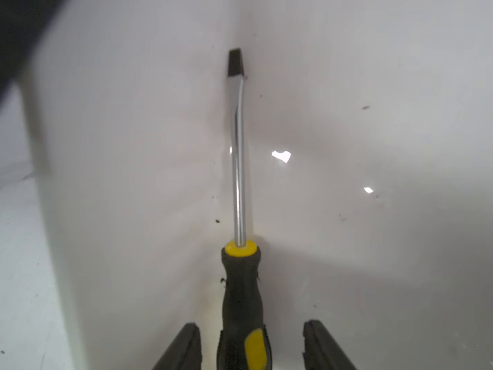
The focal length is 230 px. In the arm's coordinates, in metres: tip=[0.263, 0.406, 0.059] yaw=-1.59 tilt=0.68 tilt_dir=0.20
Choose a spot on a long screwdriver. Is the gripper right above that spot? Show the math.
Long screwdriver: at (244, 348)
Where the gripper would land: (254, 330)
Error right in the image ~ -0.005 m
Error up in the image ~ -0.008 m
Image right, in the arm's axes = (cos(yaw), sin(yaw)) = (cos(-1.59), sin(-1.59)) = (-0.019, -1.000)
Image up, in the arm's axes = (-sin(yaw), cos(yaw)) = (1.000, -0.019)
Move = error right * image right + error up * image up = -0.005 * (-0.019, -1.000) + (-0.008) * (1.000, -0.019) = (-0.008, 0.005) m
New position = tip + move = (0.263, 0.406) + (-0.008, 0.005) = (0.255, 0.411) m
Distance to move = sqrt((-0.008)**2 + 0.005**2) = 0.009 m
Lined up (within 0.02 m)? 0.009 < 0.02, so yes
